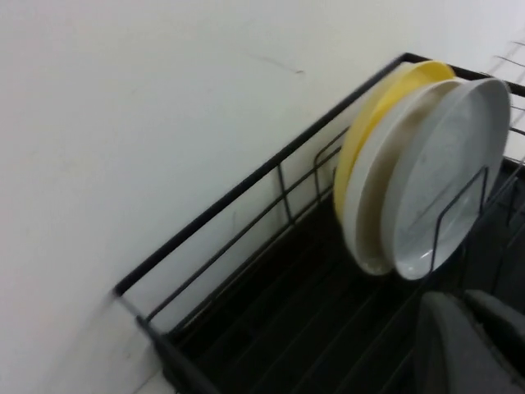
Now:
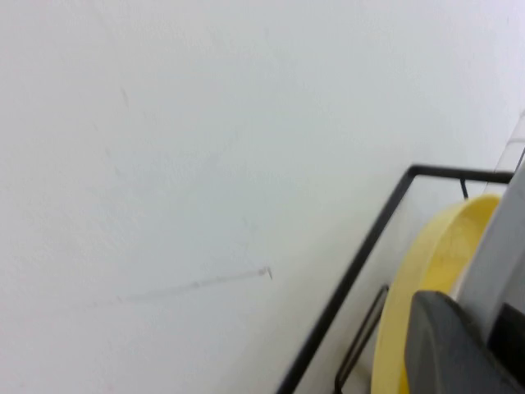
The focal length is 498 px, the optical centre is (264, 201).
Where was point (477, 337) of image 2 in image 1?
on the gripper
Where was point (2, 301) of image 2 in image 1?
[171, 32]
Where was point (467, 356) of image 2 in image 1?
on the gripper
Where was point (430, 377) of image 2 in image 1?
on the gripper
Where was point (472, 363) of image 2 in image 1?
on the gripper
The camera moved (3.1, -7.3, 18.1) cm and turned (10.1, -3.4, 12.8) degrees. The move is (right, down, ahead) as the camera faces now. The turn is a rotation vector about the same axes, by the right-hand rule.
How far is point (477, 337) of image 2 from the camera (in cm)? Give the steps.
Same point in image 1: it moves with the camera, so can't triangulate
Estimated depth: about 9.1 cm
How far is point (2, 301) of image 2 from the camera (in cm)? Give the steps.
Same point in image 1: (171, 32)
Lens distortion: small
Without the rotation = (171, 32) rotated by (-10.1, 3.4, -12.8) degrees = (180, 146)
Shift in x = 180 - 2 = 178 px
Pixels from centre = 180 - 264 = -84 px
Depth = (focal length * move right - pixels from centre * move ahead) / shift = (498 * 3.1 - (-84) * 18.1) / 178 = (1543.8 - (-1520.4)) / 178 = 3064.2 / 178 = 17.2 cm
